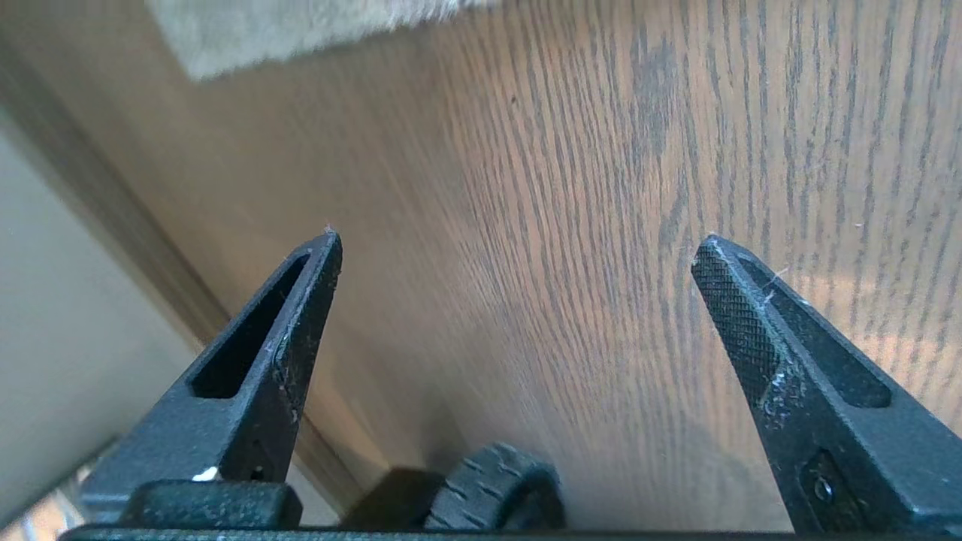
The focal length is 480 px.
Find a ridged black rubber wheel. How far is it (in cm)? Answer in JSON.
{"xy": [499, 491], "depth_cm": 37.7}
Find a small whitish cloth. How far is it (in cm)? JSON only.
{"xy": [225, 34], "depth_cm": 30.7}
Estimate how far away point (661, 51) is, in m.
0.17
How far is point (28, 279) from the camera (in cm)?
61.6
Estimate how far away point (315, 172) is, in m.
0.37
